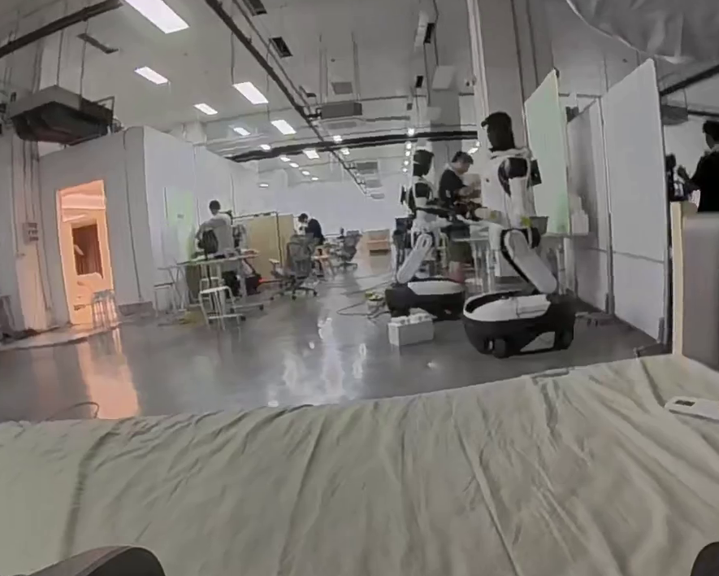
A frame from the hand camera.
Input: Of the surface at [556, 164] and the surface at [180, 156], which lies nearer to the camera? Answer in a sentence.
Output: Comparing the surface at [556, 164] and the surface at [180, 156], the smaller distance from the camera belongs to the surface at [556, 164].
Input: Give an estimate of the distance between the surface at [654, 109] and the surface at [386, 408]. Answer in a sentence.
Output: The direct distance between the surface at [654, 109] and the surface at [386, 408] works out to 7.9 ft.
Input: i need the depth for the surface at [654, 109]
Answer in a sentence.
Output: The picture puts the surface at [654, 109] at a depth of 7.1 ft.
Input: Is the surface at [307, 290] set back farther from the camera than the surface at [386, 408]?
Output: yes
Input: How far is the surface at [699, 11] from me, looking through this camera? Answer in a sentence.
Output: From the viewpoint of this photo, the surface at [699, 11] is 2.5 ft away.
